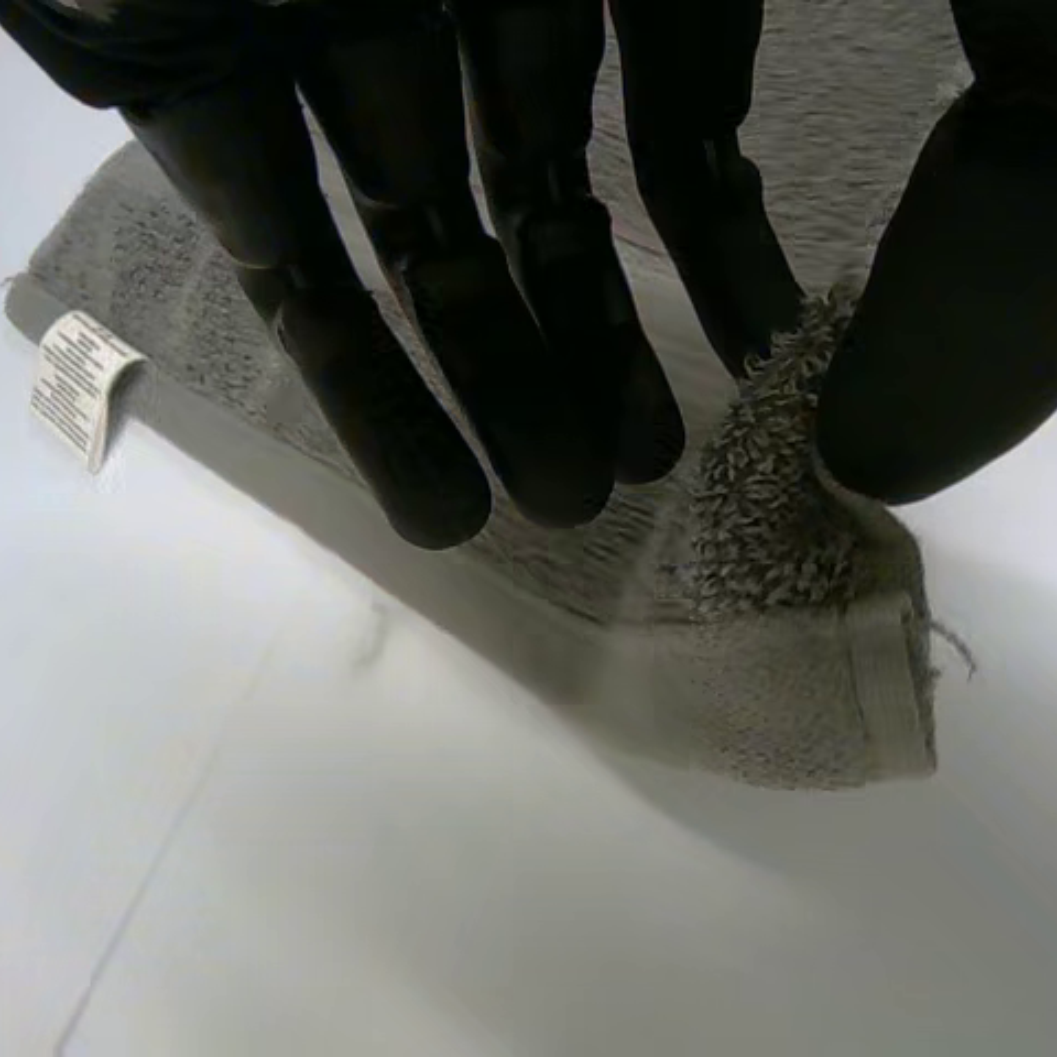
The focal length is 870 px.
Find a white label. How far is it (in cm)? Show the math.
Location: (82, 386)
Endpoints: (59, 436), (102, 327)
Span in pixels = √((102 - 59)² + (436 - 327)²) = 117 px
Real span ≈ 4.0 cm
Depth = focal length × real span / span in pixels = 870 × 4.0 / 117 = 29.7 cm
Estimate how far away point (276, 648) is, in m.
0.230
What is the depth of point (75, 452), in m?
0.287
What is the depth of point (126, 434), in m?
0.279
